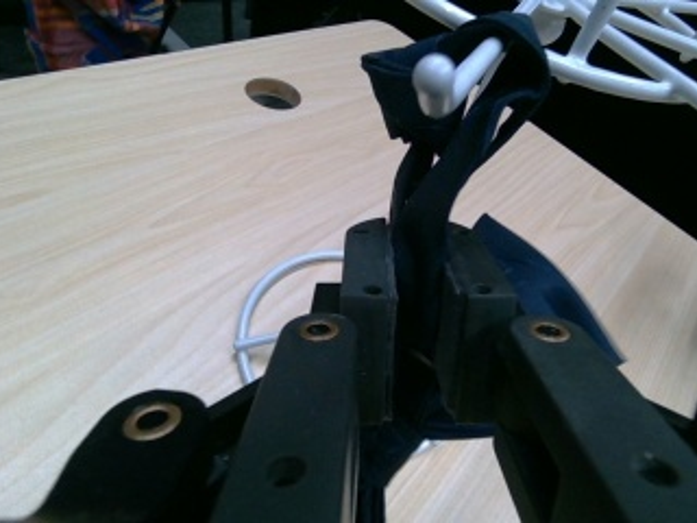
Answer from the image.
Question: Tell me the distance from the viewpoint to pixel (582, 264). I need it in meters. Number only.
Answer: 0.390

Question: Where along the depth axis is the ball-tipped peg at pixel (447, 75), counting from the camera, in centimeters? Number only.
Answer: 7.4

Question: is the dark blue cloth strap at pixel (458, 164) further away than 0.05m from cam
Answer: yes

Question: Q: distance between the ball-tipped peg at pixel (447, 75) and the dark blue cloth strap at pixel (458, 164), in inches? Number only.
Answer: 0.8

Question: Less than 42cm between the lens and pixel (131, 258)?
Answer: yes

